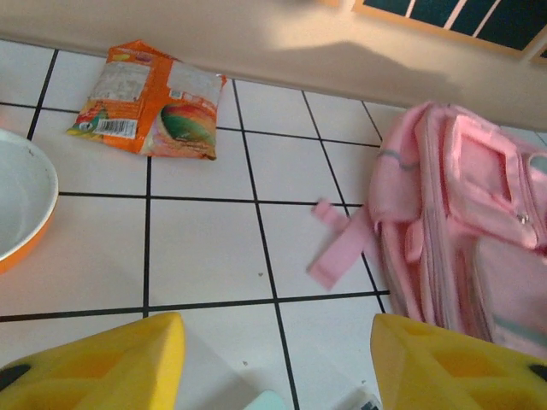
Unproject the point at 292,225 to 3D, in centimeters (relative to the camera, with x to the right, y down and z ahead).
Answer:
(2.0, 1.8, 32.7)

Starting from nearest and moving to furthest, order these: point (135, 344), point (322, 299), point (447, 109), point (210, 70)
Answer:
point (135, 344), point (322, 299), point (447, 109), point (210, 70)

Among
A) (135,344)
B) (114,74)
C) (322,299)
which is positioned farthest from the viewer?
(114,74)

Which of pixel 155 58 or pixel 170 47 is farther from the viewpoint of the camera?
pixel 170 47

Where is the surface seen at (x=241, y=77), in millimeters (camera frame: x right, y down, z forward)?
(-42, -180, 468)

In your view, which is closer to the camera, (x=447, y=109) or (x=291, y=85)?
(x=447, y=109)

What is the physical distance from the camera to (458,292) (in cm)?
29.6

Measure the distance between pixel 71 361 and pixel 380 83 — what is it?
1.825 ft

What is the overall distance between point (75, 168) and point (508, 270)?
39.1cm

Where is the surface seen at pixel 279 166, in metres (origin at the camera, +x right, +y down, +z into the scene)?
(0.009, -0.045, 0.371)

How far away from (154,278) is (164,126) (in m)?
0.14

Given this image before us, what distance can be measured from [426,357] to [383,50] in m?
0.51

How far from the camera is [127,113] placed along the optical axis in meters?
0.31

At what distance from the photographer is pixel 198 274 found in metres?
0.27

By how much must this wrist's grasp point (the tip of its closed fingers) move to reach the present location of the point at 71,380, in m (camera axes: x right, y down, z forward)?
(-0.037, -0.003, -0.034)

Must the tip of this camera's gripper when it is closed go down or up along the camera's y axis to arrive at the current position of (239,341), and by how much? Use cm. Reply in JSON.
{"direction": "down", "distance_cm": 6.4}

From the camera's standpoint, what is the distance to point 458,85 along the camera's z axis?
0.57m

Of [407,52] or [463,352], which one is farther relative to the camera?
[407,52]

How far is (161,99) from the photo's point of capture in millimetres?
326

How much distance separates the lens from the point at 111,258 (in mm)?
253

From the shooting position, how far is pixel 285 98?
450 millimetres

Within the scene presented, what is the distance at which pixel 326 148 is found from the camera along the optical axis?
415 millimetres

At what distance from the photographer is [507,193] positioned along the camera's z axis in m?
0.38

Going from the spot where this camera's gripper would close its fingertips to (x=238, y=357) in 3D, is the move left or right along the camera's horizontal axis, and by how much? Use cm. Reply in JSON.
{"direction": "left", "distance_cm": 2.5}

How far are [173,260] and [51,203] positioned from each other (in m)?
0.10

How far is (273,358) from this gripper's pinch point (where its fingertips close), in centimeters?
17.2

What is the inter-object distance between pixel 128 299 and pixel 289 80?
37.6cm
